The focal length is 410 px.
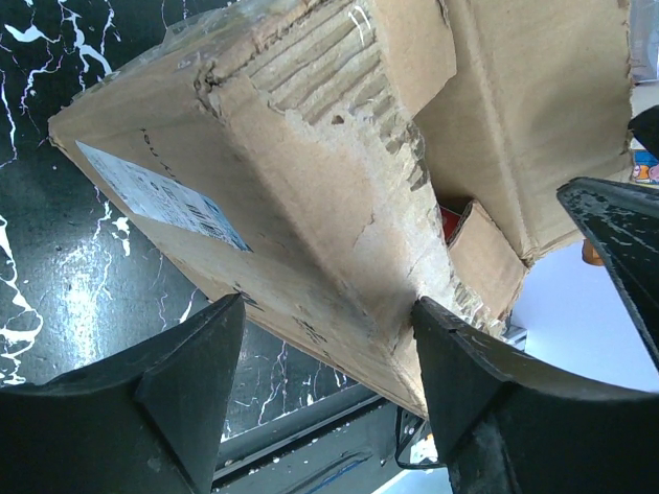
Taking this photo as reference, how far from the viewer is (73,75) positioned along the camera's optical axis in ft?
0.81

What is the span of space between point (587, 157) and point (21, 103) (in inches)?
11.64

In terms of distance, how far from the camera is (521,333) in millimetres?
798

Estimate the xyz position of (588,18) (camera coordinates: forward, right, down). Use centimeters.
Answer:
(14.7, 9.4, -8.4)

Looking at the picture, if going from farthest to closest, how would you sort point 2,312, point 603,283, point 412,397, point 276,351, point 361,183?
1. point 603,283
2. point 276,351
3. point 2,312
4. point 412,397
5. point 361,183

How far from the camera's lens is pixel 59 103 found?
0.796ft

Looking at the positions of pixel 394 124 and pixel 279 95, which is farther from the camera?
pixel 394 124

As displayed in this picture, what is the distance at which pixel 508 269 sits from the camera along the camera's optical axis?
0.674 feet

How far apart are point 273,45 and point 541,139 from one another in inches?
5.08

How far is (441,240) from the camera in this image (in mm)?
144

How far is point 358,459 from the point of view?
487mm

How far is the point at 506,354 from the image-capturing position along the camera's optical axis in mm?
89

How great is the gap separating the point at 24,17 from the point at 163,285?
179mm

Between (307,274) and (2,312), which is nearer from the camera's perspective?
(307,274)

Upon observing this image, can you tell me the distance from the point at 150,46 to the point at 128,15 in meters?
0.02

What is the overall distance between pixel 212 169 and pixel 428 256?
0.08m

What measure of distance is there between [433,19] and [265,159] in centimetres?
7.7

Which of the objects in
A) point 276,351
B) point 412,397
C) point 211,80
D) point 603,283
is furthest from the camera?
point 603,283

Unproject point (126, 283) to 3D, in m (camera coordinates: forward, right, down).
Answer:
(0.283, -0.141, 0.026)

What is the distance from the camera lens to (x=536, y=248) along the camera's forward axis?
206mm

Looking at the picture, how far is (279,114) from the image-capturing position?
0.309ft

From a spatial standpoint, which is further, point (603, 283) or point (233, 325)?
point (603, 283)

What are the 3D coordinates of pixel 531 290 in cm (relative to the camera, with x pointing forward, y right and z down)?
(79.3, 39.7, 8.6)
